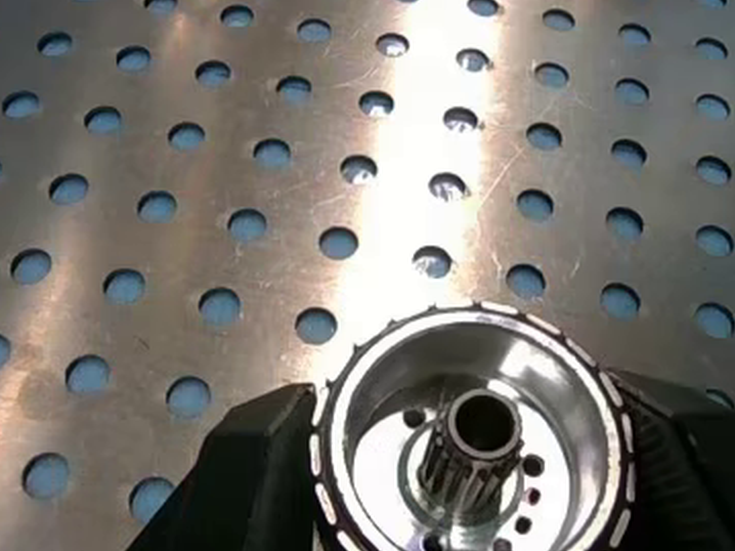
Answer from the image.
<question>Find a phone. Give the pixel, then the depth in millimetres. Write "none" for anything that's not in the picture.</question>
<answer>none</answer>
